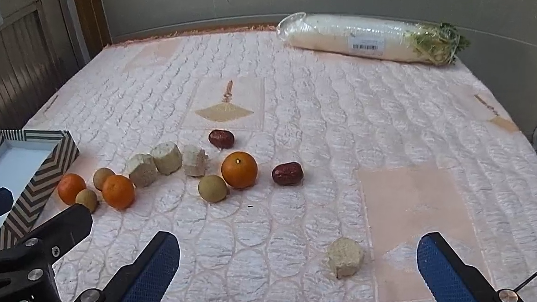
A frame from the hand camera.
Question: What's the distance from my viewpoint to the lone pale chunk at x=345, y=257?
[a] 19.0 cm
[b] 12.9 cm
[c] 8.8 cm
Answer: [a]

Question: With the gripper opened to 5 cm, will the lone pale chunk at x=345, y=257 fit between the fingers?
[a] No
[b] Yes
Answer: [b]

